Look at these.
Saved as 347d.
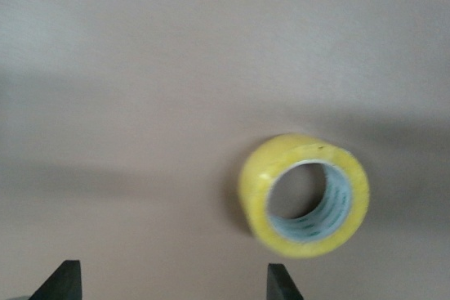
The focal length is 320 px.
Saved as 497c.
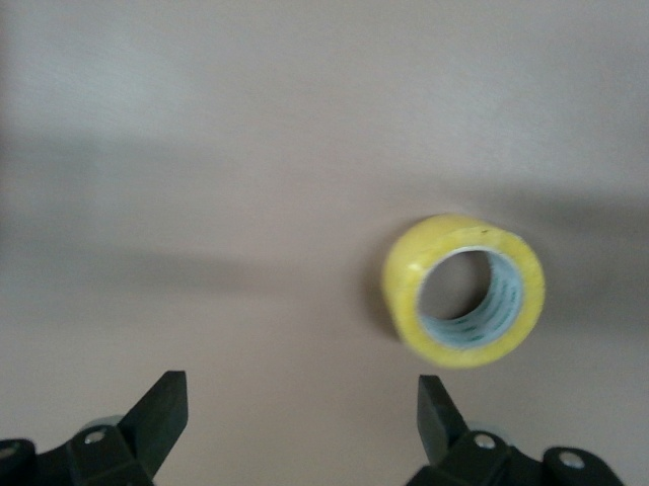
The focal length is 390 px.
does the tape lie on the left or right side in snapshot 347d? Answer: right
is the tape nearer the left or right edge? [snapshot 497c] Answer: right
